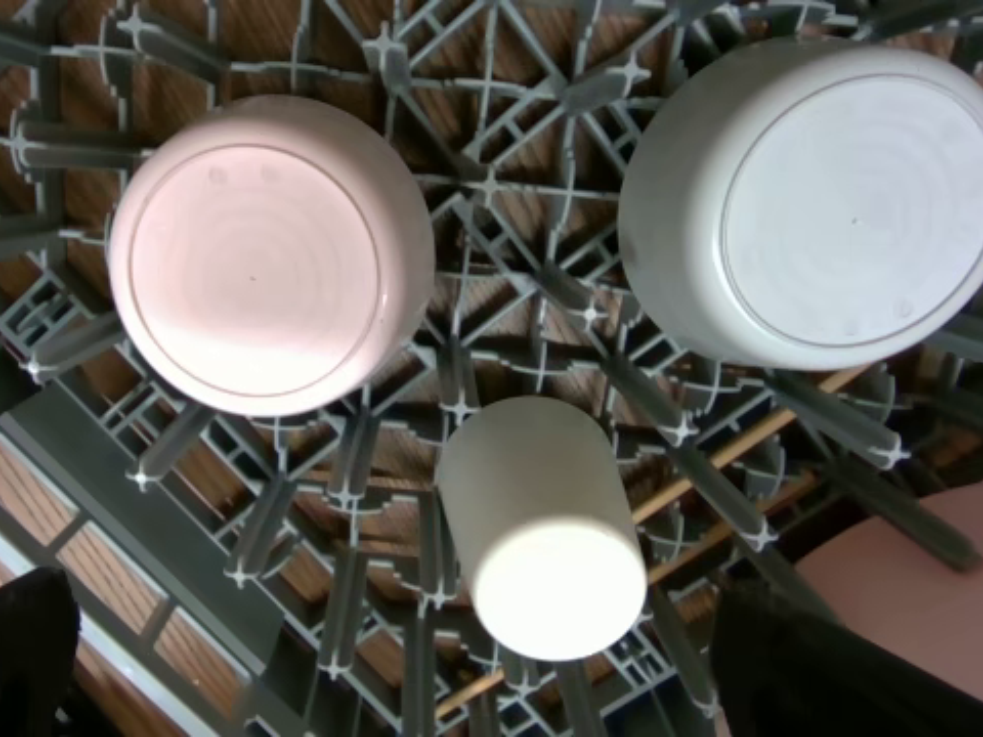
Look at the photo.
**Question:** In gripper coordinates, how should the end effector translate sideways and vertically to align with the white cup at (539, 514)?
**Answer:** Right 0.046 meters / down 0.061 meters.

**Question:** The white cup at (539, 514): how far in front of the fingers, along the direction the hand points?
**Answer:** Approximately 0.098 meters.

